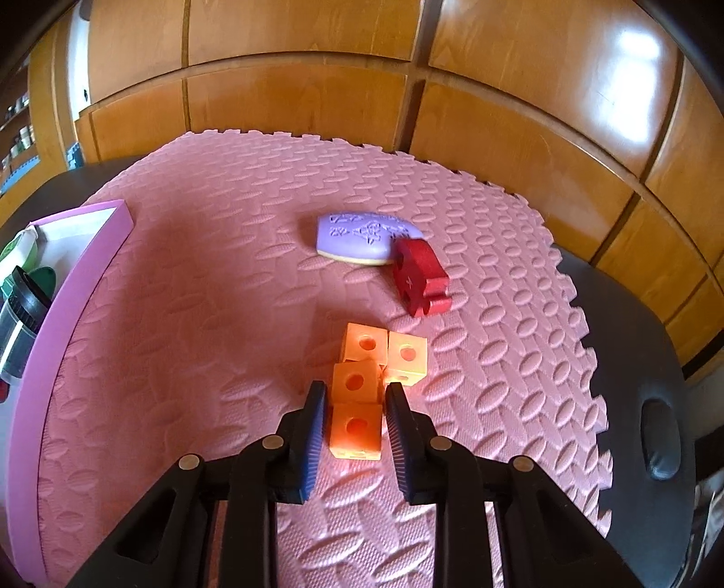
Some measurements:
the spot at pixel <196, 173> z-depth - 9.7in.
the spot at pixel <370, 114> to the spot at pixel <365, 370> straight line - 14.1in.
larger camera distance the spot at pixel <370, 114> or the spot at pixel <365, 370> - The spot at pixel <370, 114>.
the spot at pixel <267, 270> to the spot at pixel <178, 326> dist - 2.7in.
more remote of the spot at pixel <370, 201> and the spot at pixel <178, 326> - The spot at pixel <370, 201>.
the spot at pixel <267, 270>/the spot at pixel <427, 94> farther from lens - The spot at pixel <427, 94>.
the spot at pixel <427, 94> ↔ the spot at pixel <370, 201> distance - 7.8in.
